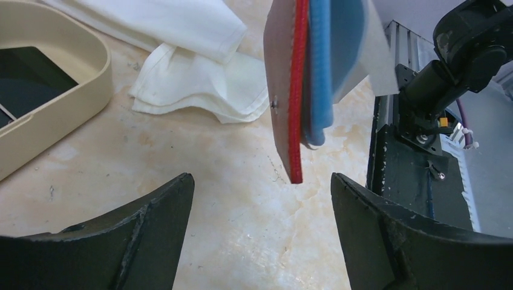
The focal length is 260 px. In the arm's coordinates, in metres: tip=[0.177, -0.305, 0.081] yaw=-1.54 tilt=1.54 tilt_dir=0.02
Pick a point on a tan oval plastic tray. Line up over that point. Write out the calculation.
Tan oval plastic tray: at (36, 26)
Where the gripper would land: (232, 224)
Offset right in the image ~ -0.182 m
Offset up in the image ~ 0.131 m
Image right, in the arm's axes = (cos(yaw), sin(yaw)) = (cos(-1.54), sin(-1.54)) = (0.031, -1.000)
Image up, in the arm's axes = (-sin(yaw), cos(yaw)) = (1.000, 0.031)
Move = offset right * image right + offset up * image up = -0.182 * (0.031, -1.000) + 0.131 * (1.000, 0.031) = (0.125, 0.186) m
Goal = tip + move = (0.177, -0.305) + (0.125, 0.186) = (0.302, -0.119) m
Distance to move = sqrt(0.125**2 + 0.186**2) = 0.224 m
Lined up already (within 0.02 m)? 0.224 >= 0.02, so no
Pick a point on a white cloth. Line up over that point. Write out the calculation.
White cloth: at (205, 77)
Where the gripper would land: (232, 224)
Offset right in the image ~ -0.041 m
Offset up in the image ~ 0.114 m
Image right, in the arm's axes = (cos(yaw), sin(yaw)) = (cos(-1.54), sin(-1.54)) = (0.031, -1.000)
Image up, in the arm's axes = (-sin(yaw), cos(yaw)) = (1.000, 0.031)
Move = offset right * image right + offset up * image up = -0.041 * (0.031, -1.000) + 0.114 * (1.000, 0.031) = (0.113, 0.045) m
Goal = tip + move = (0.177, -0.305) + (0.113, 0.045) = (0.290, -0.260) m
Distance to move = sqrt(0.113**2 + 0.045**2) = 0.122 m
Lined up already (within 0.02 m)? 0.122 >= 0.02, so no
